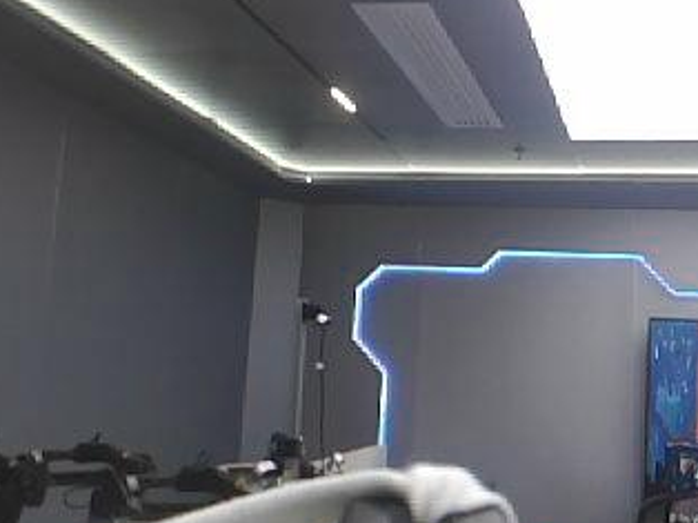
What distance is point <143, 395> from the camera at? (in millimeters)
4332

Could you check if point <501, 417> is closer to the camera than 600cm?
yep

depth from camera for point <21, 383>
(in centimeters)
357.1

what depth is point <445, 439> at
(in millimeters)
4924

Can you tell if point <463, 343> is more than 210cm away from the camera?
yep

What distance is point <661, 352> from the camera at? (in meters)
4.665

